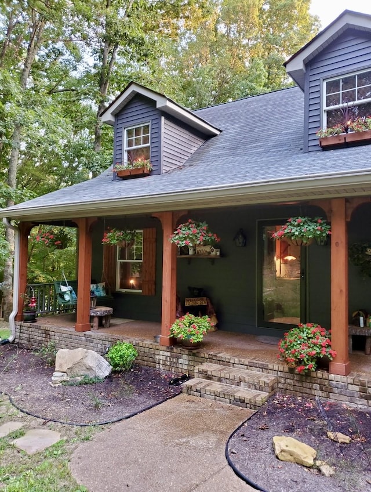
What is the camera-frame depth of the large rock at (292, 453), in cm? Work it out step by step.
Edge pixels: (272, 445), (316, 456)
Actual size across the view ~ 34.8 cm
Size in the image = sqrt((316 - 272)**2 + (456 - 445)**2) = 45 px
Focal length ~ 350 px
Distance = focal length * actual size / size in the image = 350 * 34.8 / 45 = 270.7 cm
